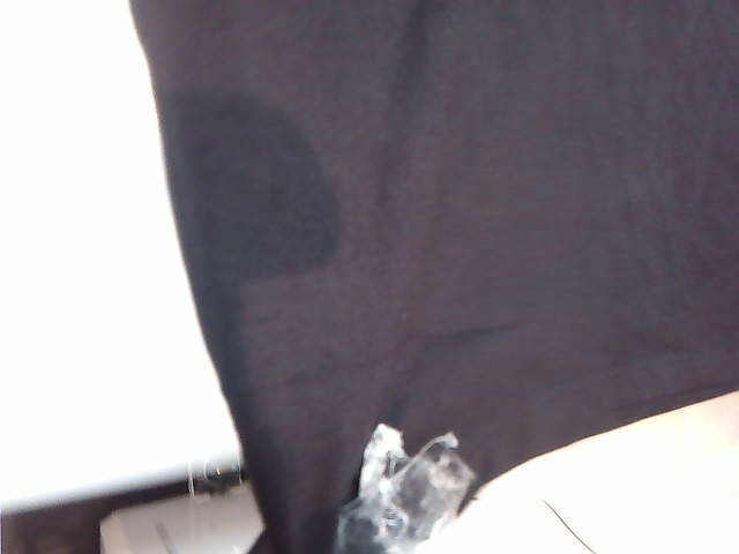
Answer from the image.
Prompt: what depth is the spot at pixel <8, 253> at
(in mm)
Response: 127

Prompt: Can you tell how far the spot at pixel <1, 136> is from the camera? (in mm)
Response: 124

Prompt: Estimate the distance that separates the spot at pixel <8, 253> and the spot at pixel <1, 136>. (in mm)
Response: 28

